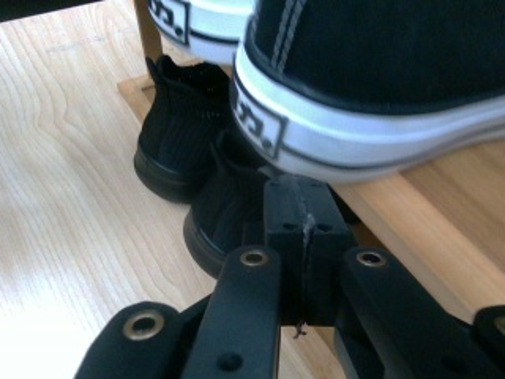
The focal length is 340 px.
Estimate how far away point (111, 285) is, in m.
0.27
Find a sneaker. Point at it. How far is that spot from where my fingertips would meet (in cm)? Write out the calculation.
Where the fingertips would meet: at (285, 209), depth: about 11.2 cm
Sneaker: at (188, 117), depth: about 25.2 cm
Ahead = object depth - fingertip depth = 25.2 - 11.2 = 14.0 cm
Right of the fingertips: about -6.0 cm
Down from the fingertips: about -5.9 cm
Straight-line distance = sqrt(ahead^2 + right^2 + down^2) = sqrt(14.0^2 + (-6.0)^2 + (-5.9)^2) = 16.3 cm
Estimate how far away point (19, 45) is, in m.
0.41
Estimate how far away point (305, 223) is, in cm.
8.7
